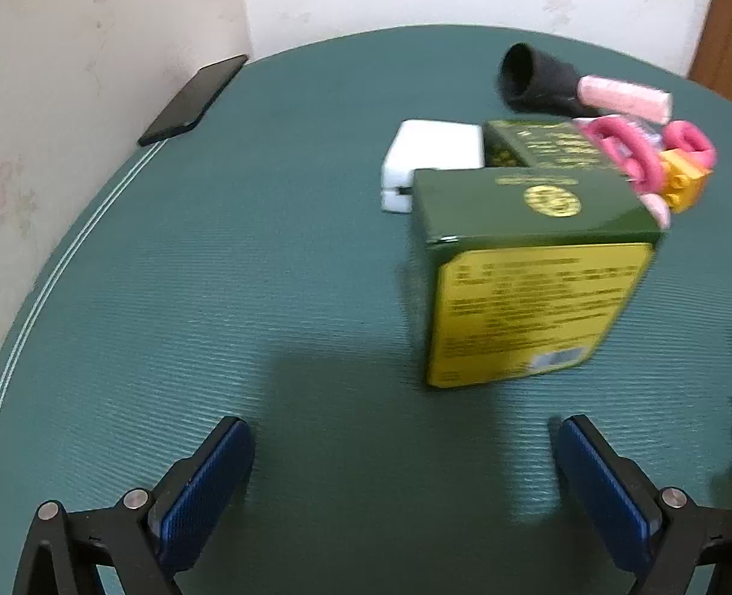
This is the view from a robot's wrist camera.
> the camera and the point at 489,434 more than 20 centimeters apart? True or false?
false
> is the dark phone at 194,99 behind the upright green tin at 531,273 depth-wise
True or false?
true
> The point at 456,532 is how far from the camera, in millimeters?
roughly 95 millimeters
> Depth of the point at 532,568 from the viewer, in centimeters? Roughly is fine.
roughly 8 centimeters
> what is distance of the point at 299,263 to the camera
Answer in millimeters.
roughly 167 millimeters
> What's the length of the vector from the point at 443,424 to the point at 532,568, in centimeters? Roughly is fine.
roughly 6 centimeters
